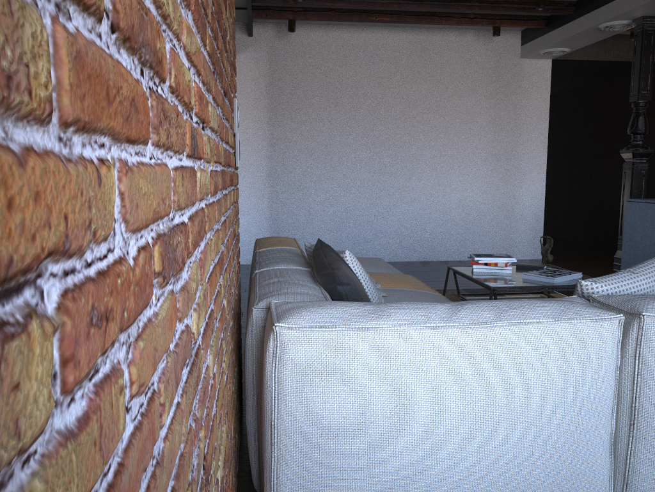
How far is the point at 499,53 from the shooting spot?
22.0 ft

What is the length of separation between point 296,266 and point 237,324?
449 millimetres

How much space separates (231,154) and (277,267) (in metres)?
0.67

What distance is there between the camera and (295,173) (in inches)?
260

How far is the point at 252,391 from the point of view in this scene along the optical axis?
1.84 m

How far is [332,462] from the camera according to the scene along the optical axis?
1.54m

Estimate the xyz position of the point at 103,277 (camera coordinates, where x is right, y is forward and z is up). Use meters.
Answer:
(-0.13, 0.33, -0.02)

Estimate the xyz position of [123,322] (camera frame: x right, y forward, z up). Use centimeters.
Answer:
(-14, 38, -5)

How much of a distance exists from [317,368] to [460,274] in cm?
248

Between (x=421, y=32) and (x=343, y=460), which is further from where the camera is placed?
(x=421, y=32)

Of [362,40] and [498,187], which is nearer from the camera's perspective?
[362,40]

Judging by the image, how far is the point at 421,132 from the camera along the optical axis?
6.72m

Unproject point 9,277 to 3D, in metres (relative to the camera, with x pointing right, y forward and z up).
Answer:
(-0.12, 0.21, -0.01)

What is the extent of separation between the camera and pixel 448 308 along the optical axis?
1.67 m

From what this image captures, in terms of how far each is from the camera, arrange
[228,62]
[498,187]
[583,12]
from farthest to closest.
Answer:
[498,187] > [583,12] > [228,62]

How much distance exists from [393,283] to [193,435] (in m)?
2.67

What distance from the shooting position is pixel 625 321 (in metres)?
1.69

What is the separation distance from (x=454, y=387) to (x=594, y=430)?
456 mm

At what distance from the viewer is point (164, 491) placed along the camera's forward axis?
52 cm

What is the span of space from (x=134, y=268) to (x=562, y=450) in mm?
1545

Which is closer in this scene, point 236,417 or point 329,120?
point 236,417

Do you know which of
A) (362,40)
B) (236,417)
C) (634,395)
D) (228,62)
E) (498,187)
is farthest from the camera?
(498,187)

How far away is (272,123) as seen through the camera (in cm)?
650
